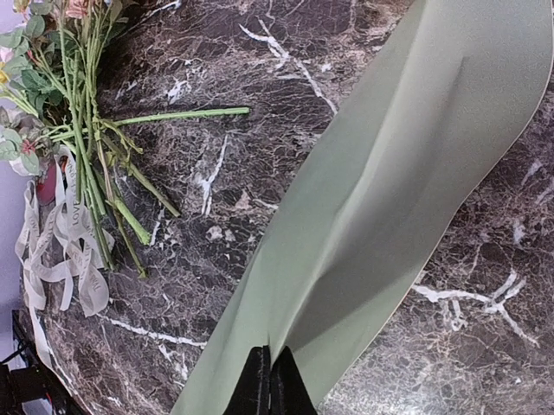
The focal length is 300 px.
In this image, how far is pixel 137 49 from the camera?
1.106 feet

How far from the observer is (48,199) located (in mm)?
371

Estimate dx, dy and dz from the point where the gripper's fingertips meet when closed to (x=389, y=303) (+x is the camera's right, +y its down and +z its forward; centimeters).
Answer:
(7.6, 0.8, 7.8)

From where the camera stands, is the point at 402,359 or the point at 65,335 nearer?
the point at 402,359

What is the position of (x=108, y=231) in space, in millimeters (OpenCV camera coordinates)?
(-184, 26, 306)

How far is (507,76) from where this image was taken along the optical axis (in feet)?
0.470

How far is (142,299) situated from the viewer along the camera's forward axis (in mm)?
269

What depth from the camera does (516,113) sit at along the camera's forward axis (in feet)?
0.473

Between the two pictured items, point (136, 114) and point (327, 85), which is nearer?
point (327, 85)

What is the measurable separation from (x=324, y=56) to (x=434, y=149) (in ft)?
0.377

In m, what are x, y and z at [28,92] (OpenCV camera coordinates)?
(-0.358, -0.172, 0.318)

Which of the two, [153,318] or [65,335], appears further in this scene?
[65,335]

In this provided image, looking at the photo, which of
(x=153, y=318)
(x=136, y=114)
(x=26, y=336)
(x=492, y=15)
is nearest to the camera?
(x=492, y=15)

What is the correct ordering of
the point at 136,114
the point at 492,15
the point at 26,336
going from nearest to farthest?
the point at 492,15 → the point at 136,114 → the point at 26,336

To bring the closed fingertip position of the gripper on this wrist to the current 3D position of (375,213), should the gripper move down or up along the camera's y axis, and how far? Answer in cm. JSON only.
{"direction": "up", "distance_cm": 4.9}

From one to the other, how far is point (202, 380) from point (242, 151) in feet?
0.644

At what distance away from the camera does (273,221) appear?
214 mm

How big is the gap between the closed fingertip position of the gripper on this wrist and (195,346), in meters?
0.170

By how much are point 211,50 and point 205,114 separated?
3.32 inches

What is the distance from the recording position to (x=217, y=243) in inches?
9.29

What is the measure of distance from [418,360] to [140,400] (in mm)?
284

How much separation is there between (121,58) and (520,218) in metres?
0.482

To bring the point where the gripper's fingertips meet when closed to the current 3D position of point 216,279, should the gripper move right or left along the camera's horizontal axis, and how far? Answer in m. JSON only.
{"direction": "left", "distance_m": 0.042}

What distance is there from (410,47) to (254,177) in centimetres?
15.3

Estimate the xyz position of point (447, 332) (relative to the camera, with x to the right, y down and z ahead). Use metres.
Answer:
(0.113, 0.079, 0.153)

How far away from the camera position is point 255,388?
2.65 inches

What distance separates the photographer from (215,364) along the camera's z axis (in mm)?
210
